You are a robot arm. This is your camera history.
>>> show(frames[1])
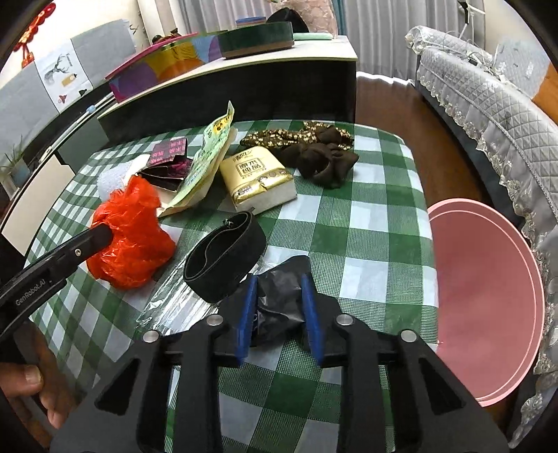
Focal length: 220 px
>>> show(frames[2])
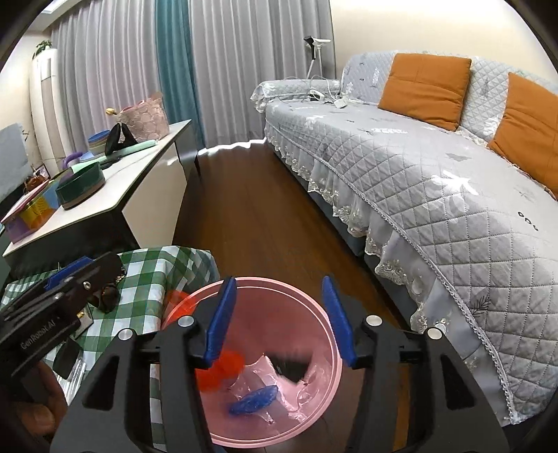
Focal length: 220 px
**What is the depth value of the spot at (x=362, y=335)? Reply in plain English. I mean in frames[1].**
Estimated at 67 mm.

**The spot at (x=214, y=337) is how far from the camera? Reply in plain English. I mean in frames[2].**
Its depth is about 71 mm.

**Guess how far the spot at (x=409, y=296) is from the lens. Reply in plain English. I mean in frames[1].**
Around 123 mm.

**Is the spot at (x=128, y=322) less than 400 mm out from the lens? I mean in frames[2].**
yes

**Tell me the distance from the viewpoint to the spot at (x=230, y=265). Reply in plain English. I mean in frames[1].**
About 126 mm from the camera.

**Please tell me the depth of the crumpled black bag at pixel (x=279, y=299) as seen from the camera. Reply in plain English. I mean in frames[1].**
Around 111 mm.

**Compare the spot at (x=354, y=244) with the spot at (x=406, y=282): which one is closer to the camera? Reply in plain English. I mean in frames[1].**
It looks like the spot at (x=406, y=282) is nearer.

